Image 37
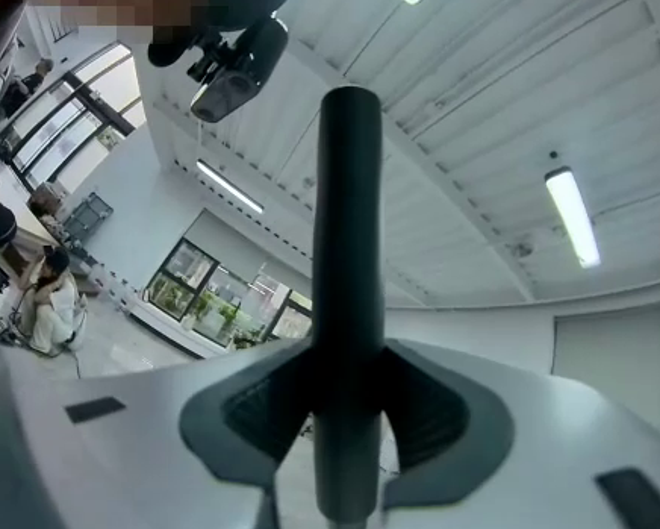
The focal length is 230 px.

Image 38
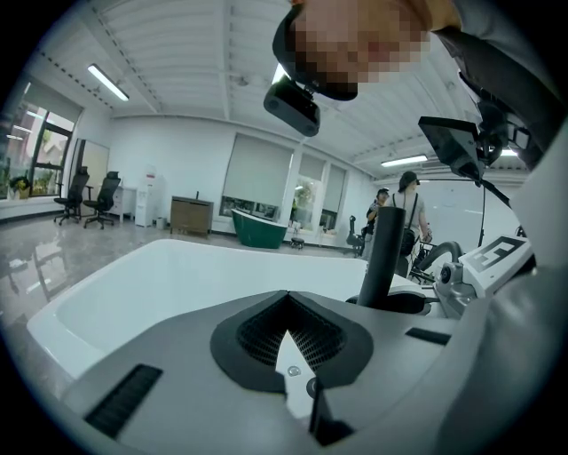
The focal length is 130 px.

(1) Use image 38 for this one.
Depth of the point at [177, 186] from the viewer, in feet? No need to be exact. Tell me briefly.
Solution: It's 8 feet away.
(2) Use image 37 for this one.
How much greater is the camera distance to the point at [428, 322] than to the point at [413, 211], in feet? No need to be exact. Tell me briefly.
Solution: Close to 5 feet.
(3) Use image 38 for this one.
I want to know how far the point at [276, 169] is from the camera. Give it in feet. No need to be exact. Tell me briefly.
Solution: 11 feet.
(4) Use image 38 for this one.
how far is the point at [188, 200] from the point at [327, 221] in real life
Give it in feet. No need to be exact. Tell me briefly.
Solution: Around 12 feet.
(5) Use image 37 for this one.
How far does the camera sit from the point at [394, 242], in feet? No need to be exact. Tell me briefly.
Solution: It's about 10 feet away.
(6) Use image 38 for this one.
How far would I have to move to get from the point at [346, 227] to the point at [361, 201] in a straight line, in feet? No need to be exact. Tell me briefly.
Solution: Around 3 feet, point to point.
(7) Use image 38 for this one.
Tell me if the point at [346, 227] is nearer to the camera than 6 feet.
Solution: no
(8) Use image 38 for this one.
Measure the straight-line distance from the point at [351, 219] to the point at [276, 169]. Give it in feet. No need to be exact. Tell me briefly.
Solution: I get 8 feet.
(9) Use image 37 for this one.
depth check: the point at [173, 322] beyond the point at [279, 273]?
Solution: no
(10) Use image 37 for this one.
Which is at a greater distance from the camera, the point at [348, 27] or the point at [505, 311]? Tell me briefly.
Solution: Farther: the point at [505, 311]
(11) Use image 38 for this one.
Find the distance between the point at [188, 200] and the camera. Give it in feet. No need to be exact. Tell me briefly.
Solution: That's 7 feet.
